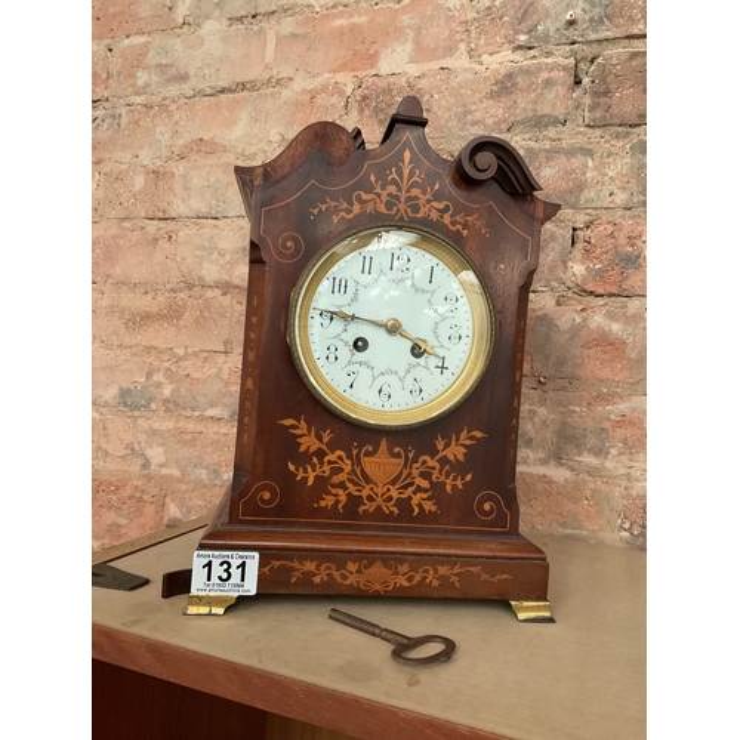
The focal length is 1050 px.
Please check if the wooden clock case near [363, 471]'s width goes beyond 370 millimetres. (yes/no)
No.
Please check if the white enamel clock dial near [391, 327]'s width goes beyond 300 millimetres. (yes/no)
No.
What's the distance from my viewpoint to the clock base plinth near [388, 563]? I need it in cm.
~74.8 centimetres.
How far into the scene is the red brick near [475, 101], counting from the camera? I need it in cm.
~97.5 centimetres.
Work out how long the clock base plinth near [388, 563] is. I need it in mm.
~250 millimetres.
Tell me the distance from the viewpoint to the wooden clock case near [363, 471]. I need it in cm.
~76.5 centimetres.
